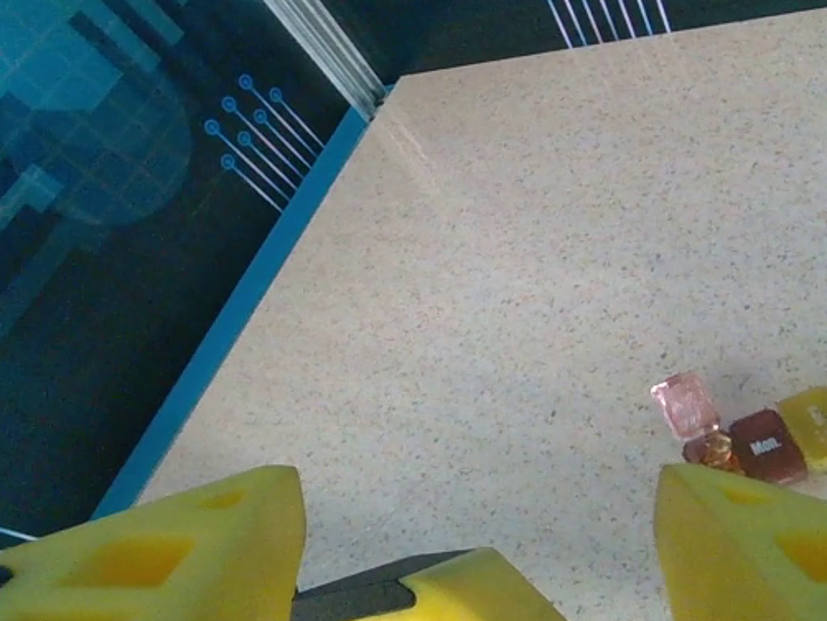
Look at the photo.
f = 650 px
Is the yellow box near (824, 434) at a distance of less than 14 centimeters from the tips of the gripper fingers? no
